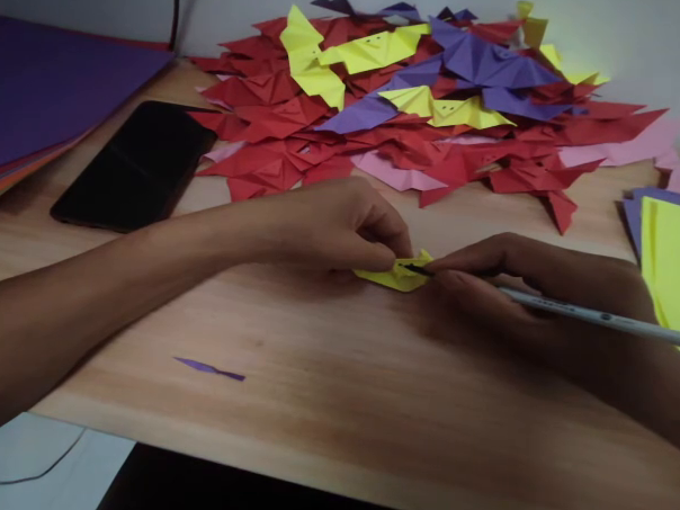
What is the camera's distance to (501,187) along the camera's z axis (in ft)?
0.959

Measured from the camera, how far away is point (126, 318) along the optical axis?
0.564ft

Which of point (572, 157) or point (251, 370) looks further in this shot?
point (572, 157)

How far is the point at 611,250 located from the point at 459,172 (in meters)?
0.130

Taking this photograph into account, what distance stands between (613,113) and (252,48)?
1.042 feet

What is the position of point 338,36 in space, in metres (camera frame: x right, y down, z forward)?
(-0.001, -0.228, 0.264)

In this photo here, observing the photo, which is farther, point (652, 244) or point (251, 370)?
point (652, 244)

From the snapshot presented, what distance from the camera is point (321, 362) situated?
213mm

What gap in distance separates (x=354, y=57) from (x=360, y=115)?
5.6 centimetres

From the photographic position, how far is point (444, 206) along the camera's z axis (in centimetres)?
29.0

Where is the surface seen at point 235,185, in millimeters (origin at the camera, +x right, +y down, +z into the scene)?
(-76, -68, 248)

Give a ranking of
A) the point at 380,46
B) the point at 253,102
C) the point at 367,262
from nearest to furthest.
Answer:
1. the point at 367,262
2. the point at 380,46
3. the point at 253,102

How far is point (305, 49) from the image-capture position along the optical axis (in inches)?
10.03

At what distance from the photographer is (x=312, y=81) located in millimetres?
260

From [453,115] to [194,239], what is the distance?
245 millimetres

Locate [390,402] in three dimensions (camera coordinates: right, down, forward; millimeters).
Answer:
(26, 106, 210)

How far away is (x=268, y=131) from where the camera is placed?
0.263m

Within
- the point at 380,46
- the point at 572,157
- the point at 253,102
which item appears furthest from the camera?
the point at 572,157

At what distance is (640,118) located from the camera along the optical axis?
0.327m

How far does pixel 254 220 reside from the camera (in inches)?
6.21

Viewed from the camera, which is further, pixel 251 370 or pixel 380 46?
pixel 380 46

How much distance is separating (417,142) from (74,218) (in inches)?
10.37

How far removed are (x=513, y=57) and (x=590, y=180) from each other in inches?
5.71
